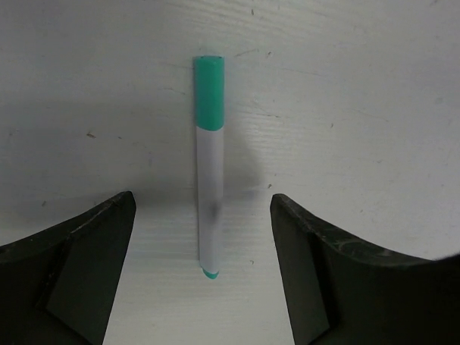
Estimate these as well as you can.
**Question:** What is the projected distance from the fingertips to the white marker located at (208, 66) along the approach direction?
1: 0.027 meters
2: 0.044 meters
**Answer:** 1: 0.027 meters

**Question:** L/R offset to the white marker located at (208, 66) from the tips? Use m.
**Answer:** right by 0.004 meters

